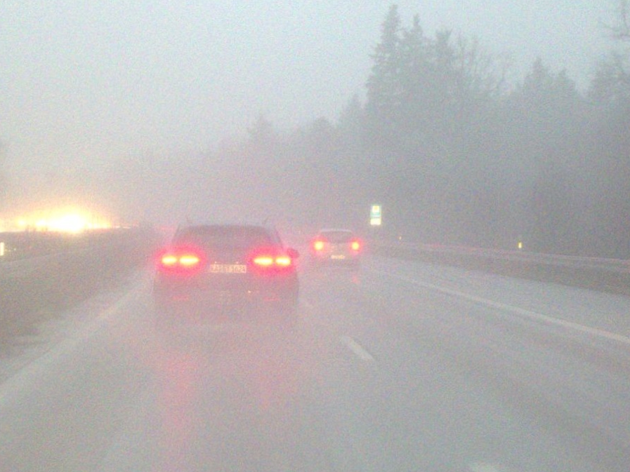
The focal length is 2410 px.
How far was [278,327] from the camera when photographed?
29.6m

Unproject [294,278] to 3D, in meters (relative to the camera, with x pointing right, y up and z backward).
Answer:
(-0.25, -0.51, -29.55)

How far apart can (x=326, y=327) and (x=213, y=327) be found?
1.39 metres

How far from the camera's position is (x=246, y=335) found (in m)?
29.5

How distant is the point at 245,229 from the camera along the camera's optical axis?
29.6m

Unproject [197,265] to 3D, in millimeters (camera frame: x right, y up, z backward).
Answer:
(-1444, -362, -29441)

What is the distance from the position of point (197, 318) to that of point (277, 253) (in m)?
1.27

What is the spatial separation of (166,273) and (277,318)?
4.84 feet

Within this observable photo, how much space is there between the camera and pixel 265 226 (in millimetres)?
29632

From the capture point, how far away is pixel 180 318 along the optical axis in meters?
29.4

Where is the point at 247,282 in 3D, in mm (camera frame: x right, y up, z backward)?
(-829, -571, -29523)

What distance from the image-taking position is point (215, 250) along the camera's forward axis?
29.6 m

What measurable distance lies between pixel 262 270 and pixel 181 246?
1.04 metres

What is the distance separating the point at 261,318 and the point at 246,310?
0.21 metres

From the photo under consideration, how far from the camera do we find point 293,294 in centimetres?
2955

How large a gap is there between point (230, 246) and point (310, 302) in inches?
47.5

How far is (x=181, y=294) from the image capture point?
96.6 ft

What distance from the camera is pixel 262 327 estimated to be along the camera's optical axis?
1162 inches
